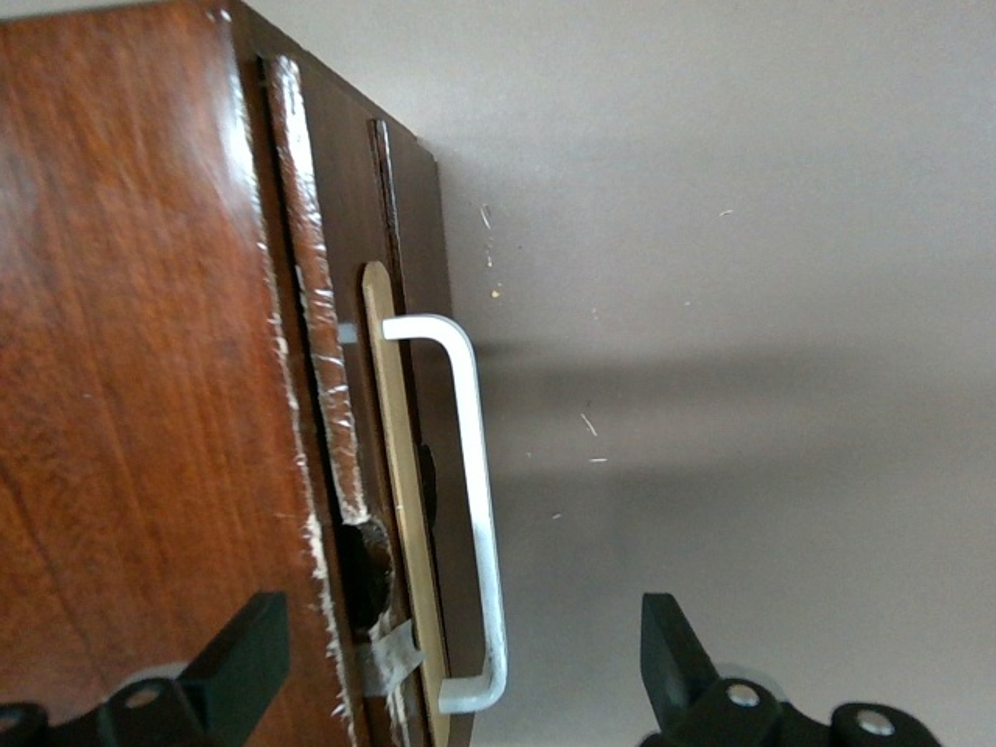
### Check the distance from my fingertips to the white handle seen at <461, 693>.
Looks like 10.1 cm.

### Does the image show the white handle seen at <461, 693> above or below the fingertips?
In the image, the white handle seen at <461, 693> is below the fingertips.

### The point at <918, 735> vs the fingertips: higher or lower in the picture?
In the picture, the point at <918, 735> appears lower than the fingertips.

